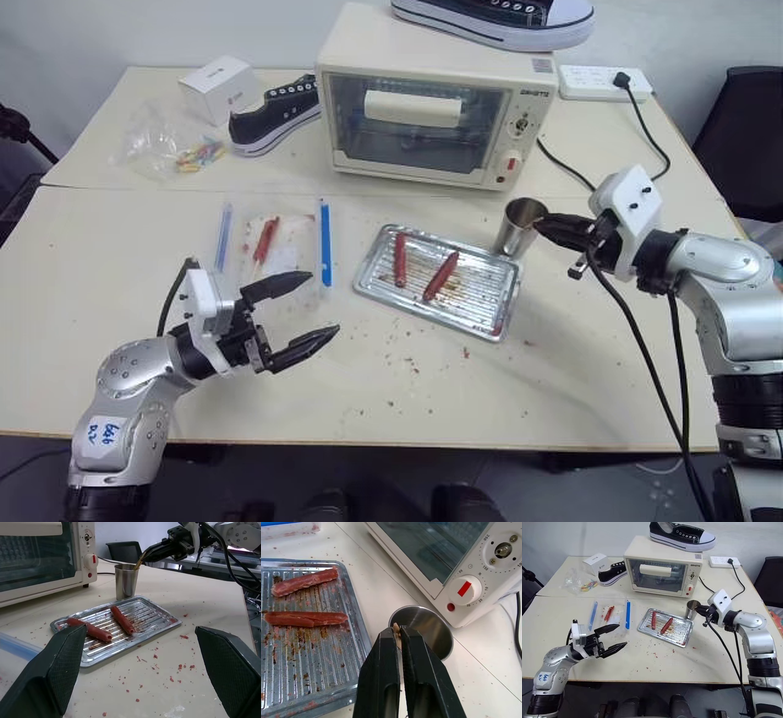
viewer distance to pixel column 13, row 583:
307 mm
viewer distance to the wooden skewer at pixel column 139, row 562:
362 mm
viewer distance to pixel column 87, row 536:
386 mm
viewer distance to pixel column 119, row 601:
384 mm
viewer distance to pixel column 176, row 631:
302 mm
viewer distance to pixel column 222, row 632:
82 mm
